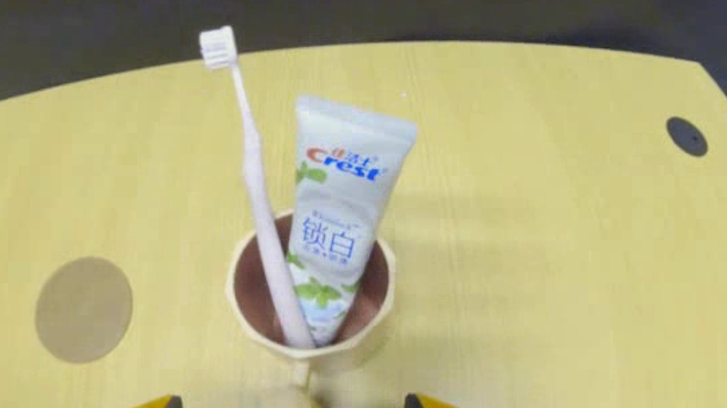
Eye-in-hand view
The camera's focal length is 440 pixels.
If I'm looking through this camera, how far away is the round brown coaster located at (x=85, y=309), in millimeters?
257 millimeters.

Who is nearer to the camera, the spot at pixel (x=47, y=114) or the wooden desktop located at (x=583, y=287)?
The wooden desktop located at (x=583, y=287).

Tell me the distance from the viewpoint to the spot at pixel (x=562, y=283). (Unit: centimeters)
27.1 centimeters.

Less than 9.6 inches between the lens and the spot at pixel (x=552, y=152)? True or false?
False.

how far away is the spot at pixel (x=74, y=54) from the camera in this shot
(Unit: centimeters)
41.1 centimeters.

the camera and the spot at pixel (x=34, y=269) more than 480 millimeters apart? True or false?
False.

